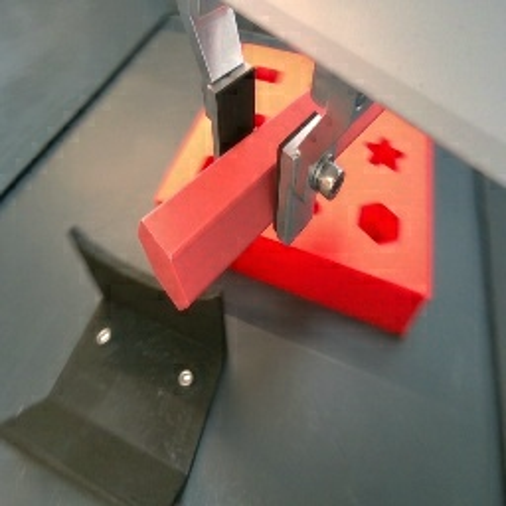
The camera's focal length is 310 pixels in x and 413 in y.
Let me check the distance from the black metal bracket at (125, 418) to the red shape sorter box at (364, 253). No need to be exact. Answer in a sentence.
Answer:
It's about 8 in.
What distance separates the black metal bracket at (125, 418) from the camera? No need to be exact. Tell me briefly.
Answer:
Roughly 9 in from the viewpoint.
